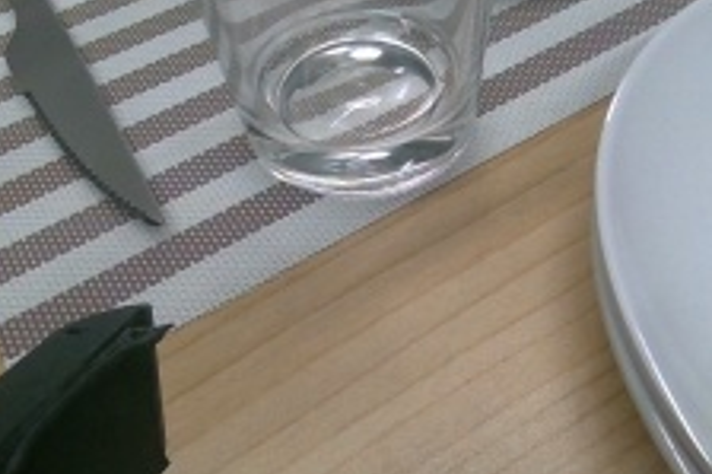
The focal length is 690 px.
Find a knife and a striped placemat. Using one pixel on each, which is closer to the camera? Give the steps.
Knife: pixel (52, 77), depth ≈ 20.4 cm
Striped placemat: pixel (65, 259), depth ≈ 17.2 cm
Compare the depths: 17.2 < 20.4
Answer: striped placemat
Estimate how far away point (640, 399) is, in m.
0.126
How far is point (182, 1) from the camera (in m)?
0.229
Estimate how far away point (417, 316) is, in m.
0.158
